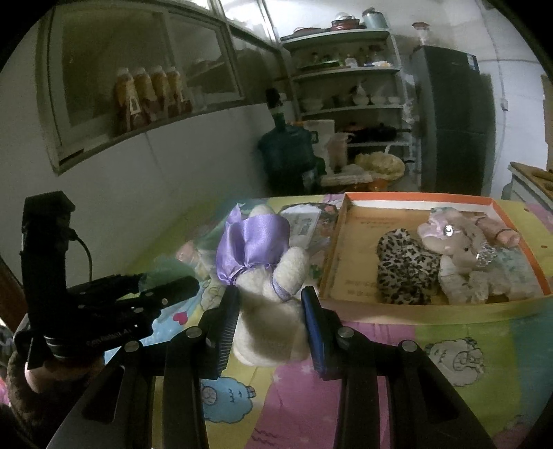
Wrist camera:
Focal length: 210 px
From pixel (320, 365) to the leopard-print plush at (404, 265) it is 18 centimeters.
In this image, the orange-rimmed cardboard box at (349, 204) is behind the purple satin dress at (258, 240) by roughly 23 centimeters.
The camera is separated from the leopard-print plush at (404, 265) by 19 centimeters.
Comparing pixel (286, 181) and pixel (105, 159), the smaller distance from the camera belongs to pixel (105, 159).
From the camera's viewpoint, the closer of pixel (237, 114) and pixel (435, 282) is pixel (435, 282).
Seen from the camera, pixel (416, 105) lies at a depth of 137 centimeters.
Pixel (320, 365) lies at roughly 7 centimeters from the camera.
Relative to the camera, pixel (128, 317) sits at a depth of 10 centimeters.
